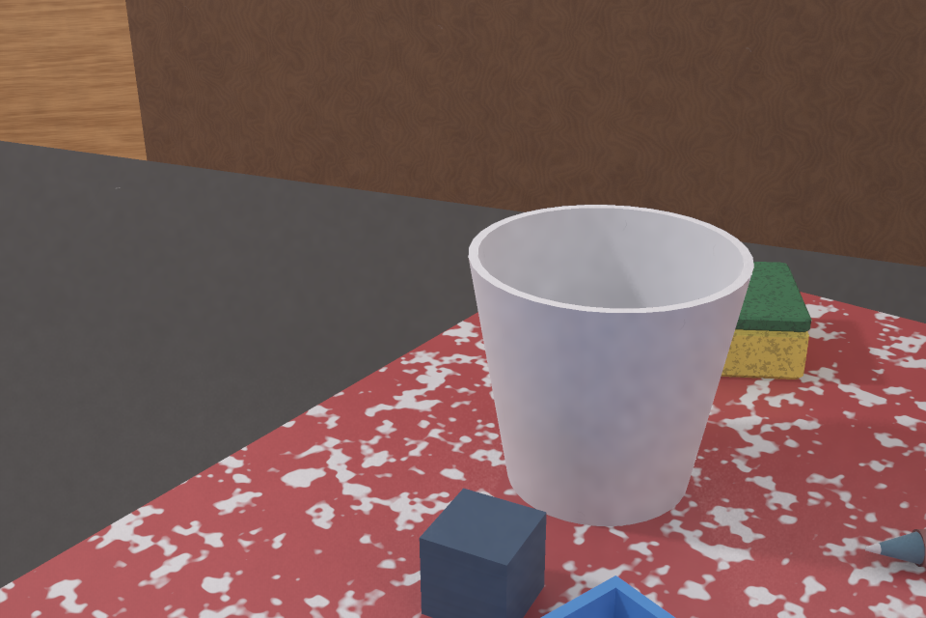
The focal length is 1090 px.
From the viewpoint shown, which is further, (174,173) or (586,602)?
(174,173)

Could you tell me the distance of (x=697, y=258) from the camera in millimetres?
362

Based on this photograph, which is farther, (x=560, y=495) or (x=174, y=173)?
(x=174, y=173)

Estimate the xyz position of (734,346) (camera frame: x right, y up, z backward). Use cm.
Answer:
(10.6, -1.4, -42.6)

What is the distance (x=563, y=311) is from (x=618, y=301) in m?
0.09

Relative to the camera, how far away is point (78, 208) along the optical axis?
0.62 meters

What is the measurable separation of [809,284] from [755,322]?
10.9cm

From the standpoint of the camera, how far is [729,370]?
430mm

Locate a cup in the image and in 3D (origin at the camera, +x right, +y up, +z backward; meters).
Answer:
(605, 372), at (0.041, -0.018, -0.311)

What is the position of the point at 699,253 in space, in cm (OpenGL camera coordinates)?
(7.9, 1.8, -36.2)

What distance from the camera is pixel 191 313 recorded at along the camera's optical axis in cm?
49.1

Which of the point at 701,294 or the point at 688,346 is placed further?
the point at 701,294

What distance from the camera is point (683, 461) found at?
34.2 cm

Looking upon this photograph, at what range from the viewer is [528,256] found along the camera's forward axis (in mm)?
372

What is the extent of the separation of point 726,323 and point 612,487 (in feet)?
0.20

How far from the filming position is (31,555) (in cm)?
33.5

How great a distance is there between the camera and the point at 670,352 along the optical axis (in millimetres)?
310

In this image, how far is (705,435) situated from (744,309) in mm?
60
